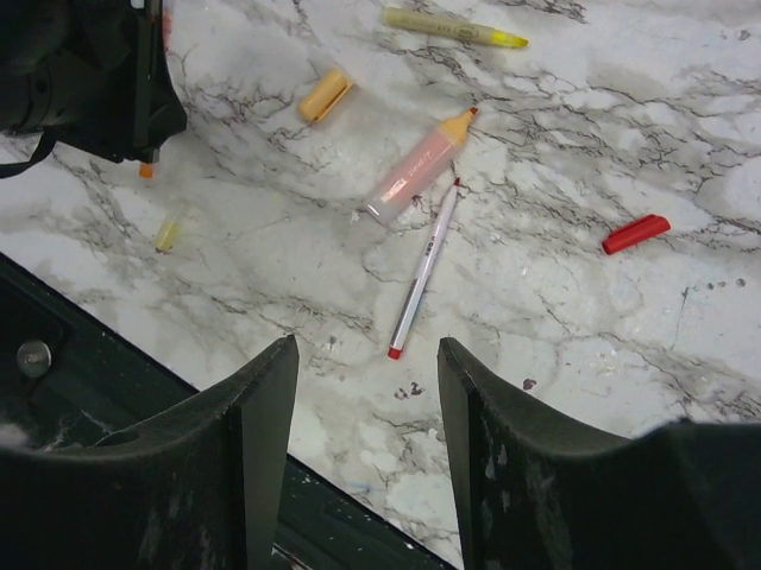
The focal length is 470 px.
> Camera's-eye view: which sideways move, right or left, would carry the gripper clear of the red cap located at <648, 226>?
left
> If you average the pixel positions of the red cap located at <648, 226> and the thin white pen located at <432, 249>, is the result to the left or right of the red cap located at <648, 226>?
left
> In top-left-origin pixel coordinates, is the y of the yellow pen located at <464, 30> minus the y of the thin white pen located at <432, 249> positive or negative?
negative
